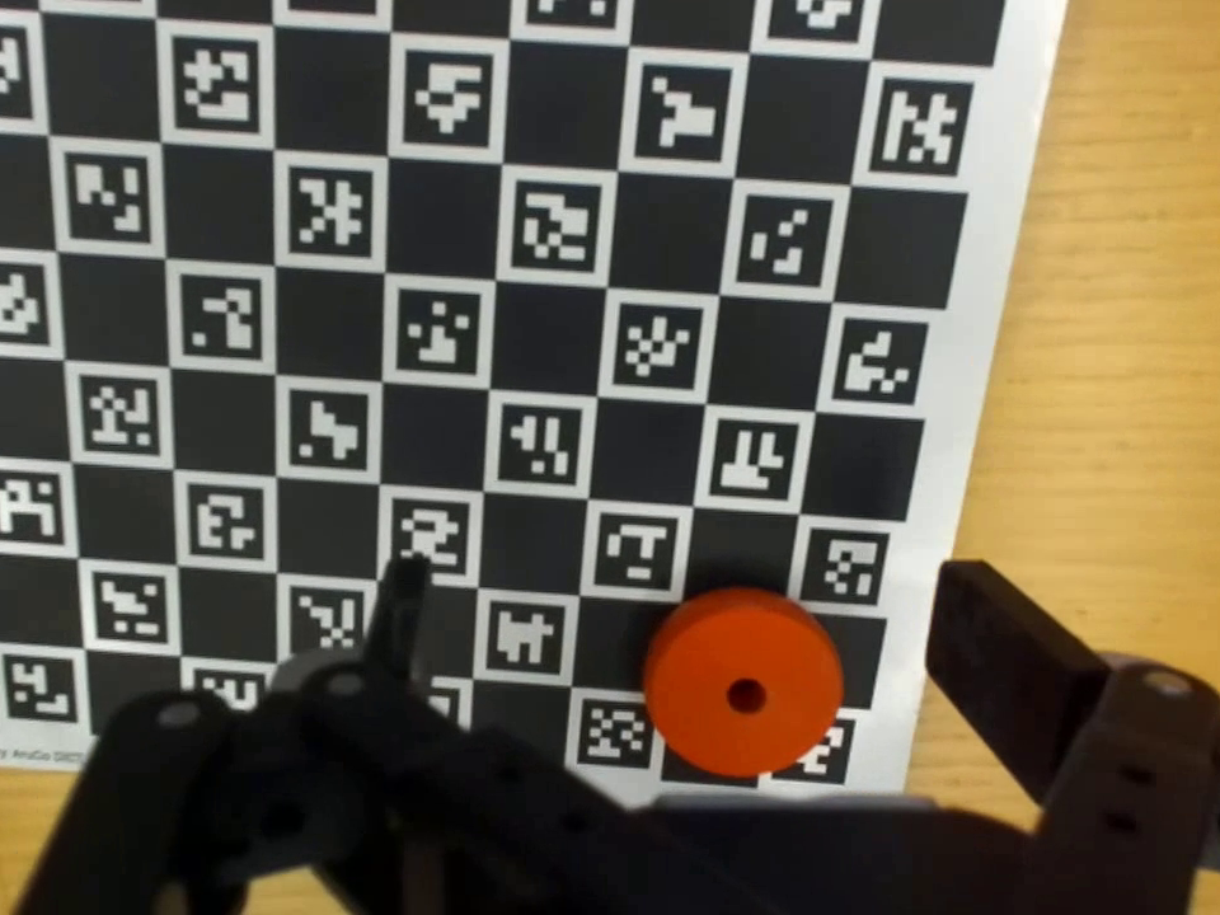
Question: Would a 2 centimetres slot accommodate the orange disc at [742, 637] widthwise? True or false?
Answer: False.

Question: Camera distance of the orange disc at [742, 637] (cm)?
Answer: 17

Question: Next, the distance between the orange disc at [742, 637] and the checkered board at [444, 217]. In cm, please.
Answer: 9

